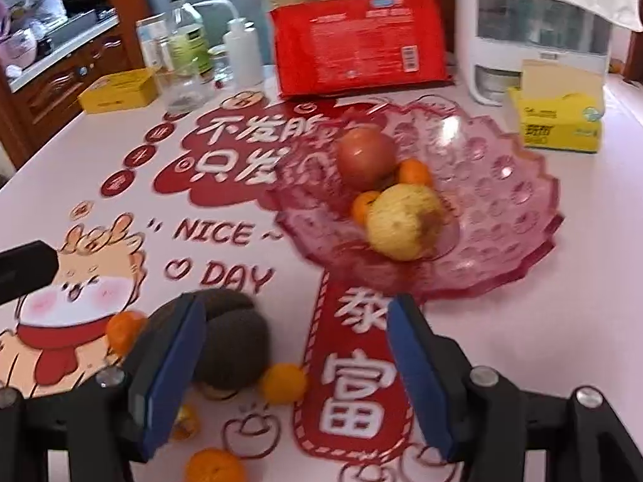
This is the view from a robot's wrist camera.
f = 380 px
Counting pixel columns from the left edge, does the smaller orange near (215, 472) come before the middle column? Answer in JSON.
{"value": "yes"}
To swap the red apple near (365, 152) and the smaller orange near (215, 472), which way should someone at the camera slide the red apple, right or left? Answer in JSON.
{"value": "left"}
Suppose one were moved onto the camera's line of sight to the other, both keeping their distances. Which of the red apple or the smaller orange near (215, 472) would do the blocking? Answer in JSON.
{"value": "the smaller orange"}
